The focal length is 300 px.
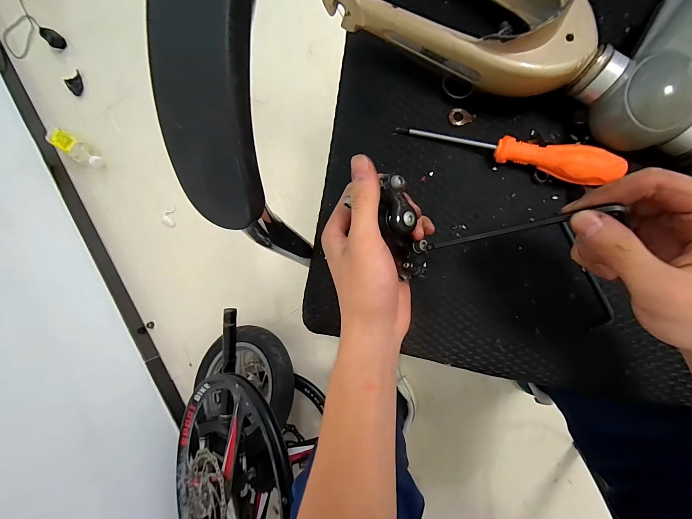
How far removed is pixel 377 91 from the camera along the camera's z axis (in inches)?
12.62

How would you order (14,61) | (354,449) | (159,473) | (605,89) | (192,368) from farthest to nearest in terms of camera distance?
(14,61) → (192,368) → (159,473) → (605,89) → (354,449)

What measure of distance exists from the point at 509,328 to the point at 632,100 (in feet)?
0.691

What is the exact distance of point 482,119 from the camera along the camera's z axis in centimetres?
30.6

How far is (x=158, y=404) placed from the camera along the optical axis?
0.797 m

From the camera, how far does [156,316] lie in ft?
2.946

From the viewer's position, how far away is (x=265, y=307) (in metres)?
0.789

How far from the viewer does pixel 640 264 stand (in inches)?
6.48

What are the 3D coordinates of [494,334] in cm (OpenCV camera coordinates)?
(14.4, 7.3, 29.4)

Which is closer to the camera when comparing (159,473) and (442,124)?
(442,124)

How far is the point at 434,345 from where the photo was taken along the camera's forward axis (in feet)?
1.012

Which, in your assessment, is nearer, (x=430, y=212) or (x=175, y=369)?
(x=430, y=212)

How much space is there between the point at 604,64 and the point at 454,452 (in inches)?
31.73

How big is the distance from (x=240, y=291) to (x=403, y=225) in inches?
27.51

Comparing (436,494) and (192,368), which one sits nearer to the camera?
(436,494)

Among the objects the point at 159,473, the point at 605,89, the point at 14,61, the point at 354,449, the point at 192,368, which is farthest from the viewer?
the point at 14,61

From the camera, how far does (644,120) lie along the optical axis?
24.2 cm

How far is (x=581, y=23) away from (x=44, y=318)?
1.001m

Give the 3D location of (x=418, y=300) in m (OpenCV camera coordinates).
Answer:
(0.074, 0.041, 0.308)

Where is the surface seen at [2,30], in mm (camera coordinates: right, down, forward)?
(-1101, -735, 975)

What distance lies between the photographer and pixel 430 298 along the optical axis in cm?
30.6

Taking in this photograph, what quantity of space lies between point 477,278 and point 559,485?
2.438ft

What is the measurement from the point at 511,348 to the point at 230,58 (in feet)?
1.041
